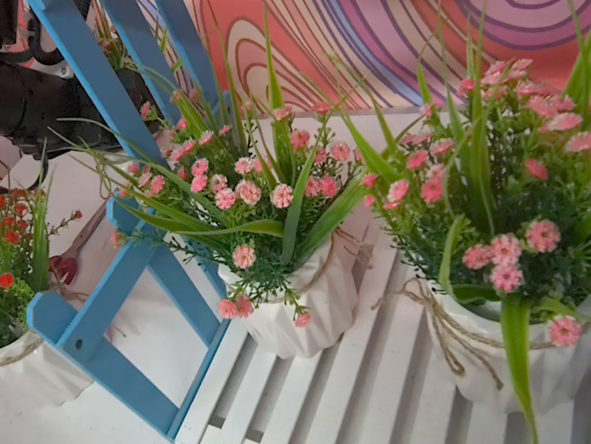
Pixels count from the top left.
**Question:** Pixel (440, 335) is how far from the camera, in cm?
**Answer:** about 26.0 centimeters

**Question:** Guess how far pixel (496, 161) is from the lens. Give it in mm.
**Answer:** about 223 millimeters

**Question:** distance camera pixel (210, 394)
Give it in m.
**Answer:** about 0.348 meters

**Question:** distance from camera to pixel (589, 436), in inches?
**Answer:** about 10.6 inches

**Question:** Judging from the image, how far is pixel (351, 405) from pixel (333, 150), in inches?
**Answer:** about 6.6 inches

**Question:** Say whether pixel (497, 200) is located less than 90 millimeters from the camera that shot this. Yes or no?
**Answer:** no

